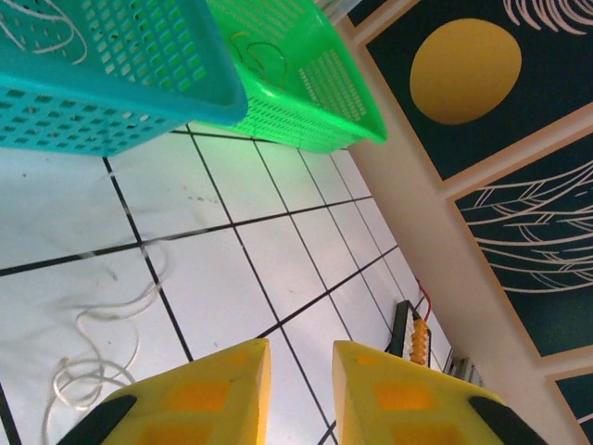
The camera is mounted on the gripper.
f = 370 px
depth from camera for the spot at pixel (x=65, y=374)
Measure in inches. 7 inches
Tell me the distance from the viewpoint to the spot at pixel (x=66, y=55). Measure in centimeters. 27 centimeters
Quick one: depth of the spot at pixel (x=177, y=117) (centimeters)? 19 centimeters
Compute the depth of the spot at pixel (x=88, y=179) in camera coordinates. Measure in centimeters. 25 centimeters
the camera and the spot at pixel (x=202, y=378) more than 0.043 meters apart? Yep
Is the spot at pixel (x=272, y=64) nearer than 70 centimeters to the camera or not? Yep
